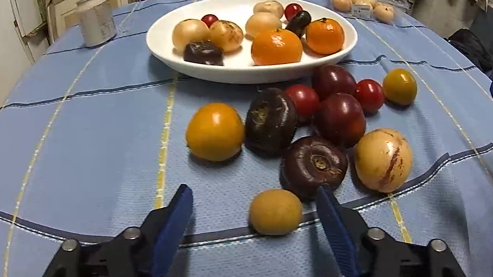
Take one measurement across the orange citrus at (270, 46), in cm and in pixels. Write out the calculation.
True span: about 4.7 cm
Edges: (251, 48), (302, 45)
Apparent span = sqrt((302 - 251)^2 + (48 - 45)^2) = 51 px
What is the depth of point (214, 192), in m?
0.145
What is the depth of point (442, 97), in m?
0.222
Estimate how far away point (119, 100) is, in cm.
20.8
